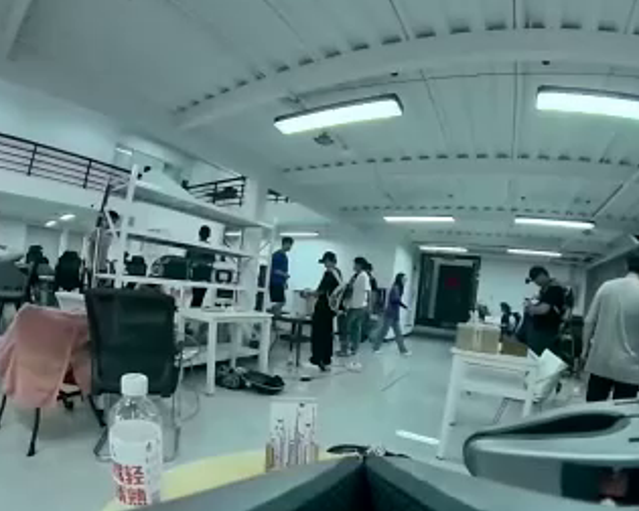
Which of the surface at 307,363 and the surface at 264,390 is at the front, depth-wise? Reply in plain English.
Comparing the surface at 307,363 and the surface at 264,390, the smaller distance from the camera belongs to the surface at 264,390.
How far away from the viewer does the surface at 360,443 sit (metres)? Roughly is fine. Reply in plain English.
Looking through the camera, the surface at 360,443 is about 1.9 m away.
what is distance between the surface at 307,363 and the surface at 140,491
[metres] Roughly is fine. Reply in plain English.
As the crow flies, the surface at 307,363 to the surface at 140,491 is 3.9 m.
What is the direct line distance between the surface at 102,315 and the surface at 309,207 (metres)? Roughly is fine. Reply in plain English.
Between the surface at 102,315 and the surface at 309,207, the distance is 3.8 m.
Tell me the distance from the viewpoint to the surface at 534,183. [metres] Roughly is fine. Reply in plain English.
The surface at 534,183 appears at a camera distance of 3.5 m.
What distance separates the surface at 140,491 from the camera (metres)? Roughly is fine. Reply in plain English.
Along the camera's viewing axis, the surface at 140,491 is 0.3 m out.
